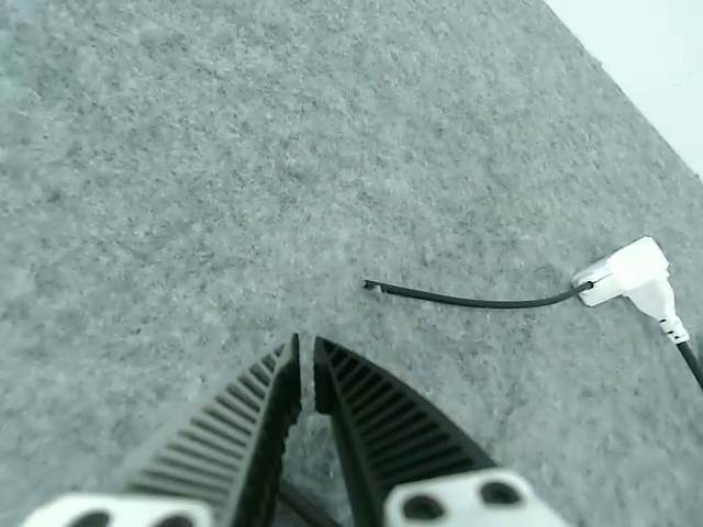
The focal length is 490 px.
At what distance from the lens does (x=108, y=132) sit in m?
0.172

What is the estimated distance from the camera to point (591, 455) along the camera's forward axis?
23.3 centimetres

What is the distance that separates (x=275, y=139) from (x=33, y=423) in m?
0.130

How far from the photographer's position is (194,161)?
0.603ft

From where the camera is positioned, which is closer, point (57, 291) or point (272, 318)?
point (57, 291)

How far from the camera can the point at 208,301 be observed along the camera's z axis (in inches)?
6.65

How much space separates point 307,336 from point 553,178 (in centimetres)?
19.3

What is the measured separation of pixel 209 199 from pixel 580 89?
0.291 metres

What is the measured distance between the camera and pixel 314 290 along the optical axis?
0.625 ft

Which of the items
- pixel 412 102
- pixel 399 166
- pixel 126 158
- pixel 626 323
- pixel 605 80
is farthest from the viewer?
pixel 605 80

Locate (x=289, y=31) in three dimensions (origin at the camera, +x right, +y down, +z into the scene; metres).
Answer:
(-0.028, -0.108, 0.230)

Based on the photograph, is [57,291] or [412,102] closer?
[57,291]

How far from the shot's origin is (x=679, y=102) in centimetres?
37.3

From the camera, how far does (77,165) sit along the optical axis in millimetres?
164

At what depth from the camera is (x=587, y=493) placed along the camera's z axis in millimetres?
224

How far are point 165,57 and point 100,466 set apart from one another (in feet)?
0.481

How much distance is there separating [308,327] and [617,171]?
0.871 ft

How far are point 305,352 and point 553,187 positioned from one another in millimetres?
192

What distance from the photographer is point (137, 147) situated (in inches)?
6.90

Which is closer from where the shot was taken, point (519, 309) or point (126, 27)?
point (126, 27)

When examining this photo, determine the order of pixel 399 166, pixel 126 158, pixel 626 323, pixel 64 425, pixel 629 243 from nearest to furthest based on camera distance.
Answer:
pixel 64 425
pixel 126 158
pixel 399 166
pixel 626 323
pixel 629 243

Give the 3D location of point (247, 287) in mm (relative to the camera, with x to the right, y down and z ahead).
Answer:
(-36, 8, 178)

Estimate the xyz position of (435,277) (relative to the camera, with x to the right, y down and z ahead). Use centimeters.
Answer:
(3.9, 0.6, 22.3)
